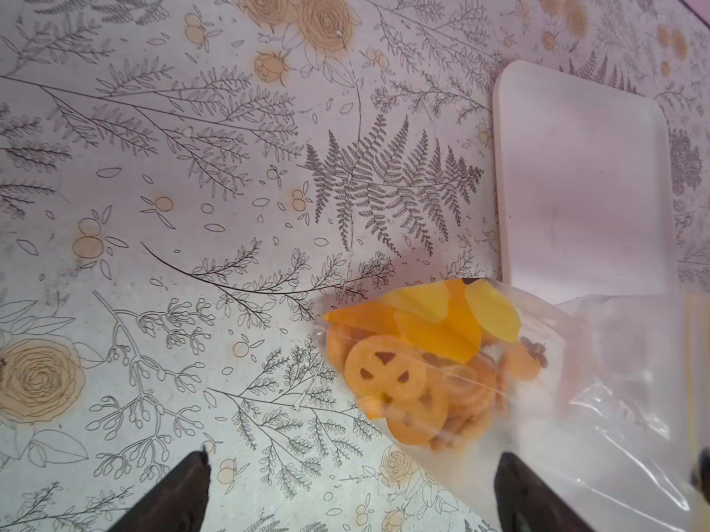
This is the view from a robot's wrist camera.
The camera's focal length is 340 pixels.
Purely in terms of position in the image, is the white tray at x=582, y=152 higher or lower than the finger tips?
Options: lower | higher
higher
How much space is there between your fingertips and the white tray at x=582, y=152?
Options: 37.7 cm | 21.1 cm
37.7 cm
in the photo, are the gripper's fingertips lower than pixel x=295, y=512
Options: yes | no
no
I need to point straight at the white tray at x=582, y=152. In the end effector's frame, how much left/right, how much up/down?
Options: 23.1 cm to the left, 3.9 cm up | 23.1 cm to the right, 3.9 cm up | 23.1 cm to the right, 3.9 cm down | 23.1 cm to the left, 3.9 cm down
23.1 cm to the right, 3.9 cm up
